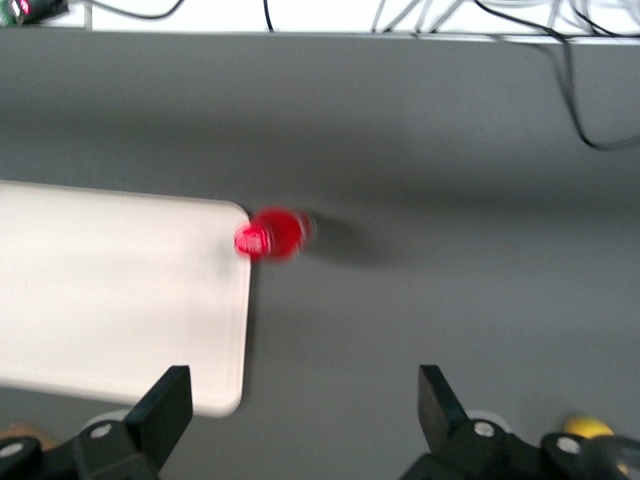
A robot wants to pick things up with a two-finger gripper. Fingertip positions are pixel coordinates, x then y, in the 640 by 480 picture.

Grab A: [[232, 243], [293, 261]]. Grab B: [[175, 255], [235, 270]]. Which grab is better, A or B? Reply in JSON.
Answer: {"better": "A", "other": "misses"}

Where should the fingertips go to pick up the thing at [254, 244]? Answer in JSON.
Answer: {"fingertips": [[265, 267], [275, 206]]}

